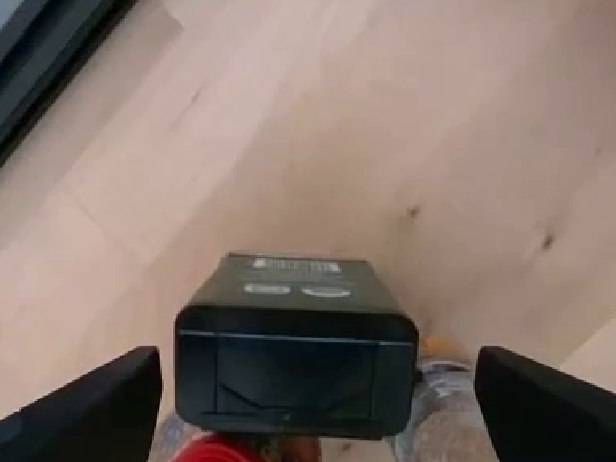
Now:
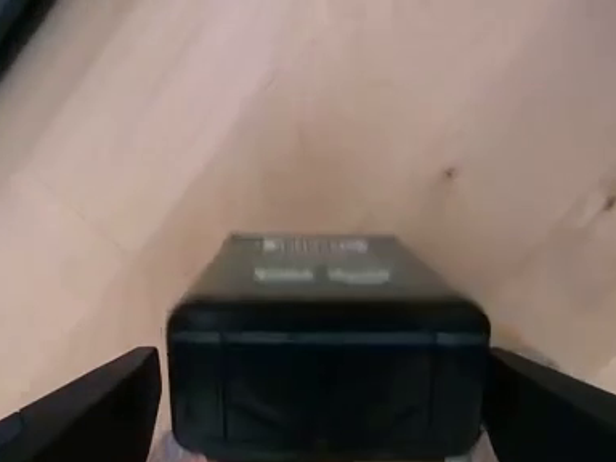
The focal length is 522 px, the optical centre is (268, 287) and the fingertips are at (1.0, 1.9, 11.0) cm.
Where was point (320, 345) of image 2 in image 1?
[291, 344]
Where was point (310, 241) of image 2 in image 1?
[292, 262]
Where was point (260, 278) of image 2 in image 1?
[248, 290]
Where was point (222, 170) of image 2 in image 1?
[224, 198]
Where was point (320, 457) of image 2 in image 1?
[286, 430]
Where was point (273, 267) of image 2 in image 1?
[259, 282]
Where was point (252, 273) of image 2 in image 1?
[242, 286]
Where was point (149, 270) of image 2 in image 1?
[159, 278]
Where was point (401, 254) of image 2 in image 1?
[366, 275]
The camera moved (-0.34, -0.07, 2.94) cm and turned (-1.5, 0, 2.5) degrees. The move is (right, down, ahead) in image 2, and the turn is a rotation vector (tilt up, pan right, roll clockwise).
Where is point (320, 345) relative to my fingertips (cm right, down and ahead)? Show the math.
Same point in image 1: (291, 344)
Lens distortion: small
Corrected for the turn = (291, 344) rotated by (1.5, 0, -2.5) degrees = (293, 329)
Parallax in x = 293 - 320 = -27 px
Pixels from centre = 293 - 268 = 25 px
Depth = (focal length * move right - pixels from centre * move ahead) / parallax = (522 * (-0.34) - 25 * 2.94) / (-27) = (-177.48 - 73.5) / (-27) = -250.98 / (-27) = 9.3 cm
Right of the camera = (x - centre x) * depth / focal length = (320 - 268) * 9.3 / 522 = 0.9 cm
Down from the camera = (y - centre y) * depth / focal length = (345 - 287) * 9.3 / 522 = 1.0 cm
From the fingertips = (right, down, depth) - fingertips = (0.9, 1.0, 9.3) - (1.0, 1.9, 11.0) = (-0.1, -0.9, -1.7) cm
Is that point where the fingertips would close? maybe
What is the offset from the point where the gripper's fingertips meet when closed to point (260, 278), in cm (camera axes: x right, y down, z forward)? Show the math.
Same point in image 1: (248, 290)
Lens distortion: small
Corrected for the turn = (248, 290) rotated by (1.5, 0, -2.5) degrees = (248, 277)
Parallax in x = 248 - 260 = -12 px
Pixels from centre = 248 - 268 = -20 px
Depth = (focal length * move right - pixels from centre * move ahead) / parallax = (522 * (-0.34) - (-20) * 2.94) / (-12) = (-177.48 - (-58.8)) / (-12) = -118.68 / (-12) = 9.9 cm
Right of the camera = (x - centre x) * depth / focal length = (260 - 268) * 9.9 / 522 = -0.2 cm
Down from the camera = (y - centre y) * depth / focal length = (278 - 287) * 9.9 / 522 = -0.2 cm
From the fingertips = (right, down, depth) - fingertips = (-0.2, -0.2, 9.9) - (1.0, 1.9, 11.0) = (-1.2, -2.1, -1.1) cm
Is that point where the fingertips would close? no
